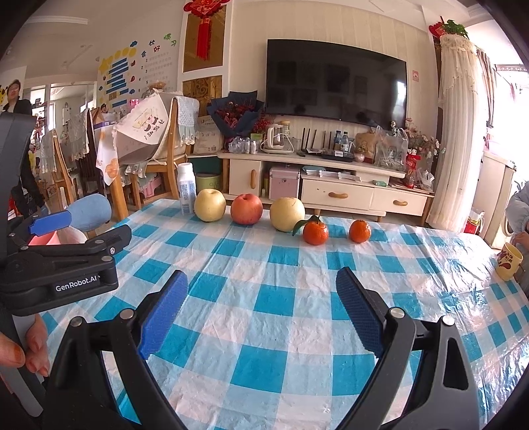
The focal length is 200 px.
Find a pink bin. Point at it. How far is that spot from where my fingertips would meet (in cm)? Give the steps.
Where the fingertips would meet: at (263, 272), depth: about 12.9 cm
Pink bin: at (283, 178), depth: about 140.7 cm
Forward = object depth - fingertip depth = 140.7 - 12.9 = 127.8 cm
Right of the fingertips: about 15.7 cm
Down from the fingertips: about -30.2 cm
Total distance = sqrt(forward^2 + right^2 + down^2) = sqrt(127.8^2 + 15.7^2 + (-30.2)^2) = 132.3 cm
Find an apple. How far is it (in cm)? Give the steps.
Pixel: (247, 208)
Edges: (230, 209), (263, 209)
Apparent span = 263 - 230 = 33 px
Actual span: about 7.6 cm
Depth = focal length * actual span / apparent span = 200 * 7.6 / 33 = 46.1 cm
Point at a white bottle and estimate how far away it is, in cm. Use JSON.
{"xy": [186, 176], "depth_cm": 48.1}
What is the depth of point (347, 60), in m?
1.168
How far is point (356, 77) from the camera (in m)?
1.222
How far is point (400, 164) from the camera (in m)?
1.237
